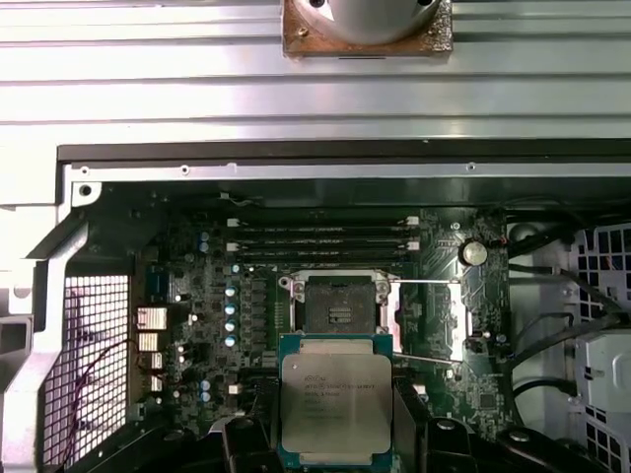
| greater camera distance (point column 210, row 236, the cpu at column 335, row 404) | Point column 210, row 236. |
| closer one (point column 153, row 197, point column 194, row 269) | Point column 153, row 197. |
| lens-to-point column 116, row 305 distance | 0.282 meters. |
| point column 258, row 94 farther than point column 589, row 333 by | 0.107 meters. |
| camera range to point column 214, row 253 | 0.335 meters. |
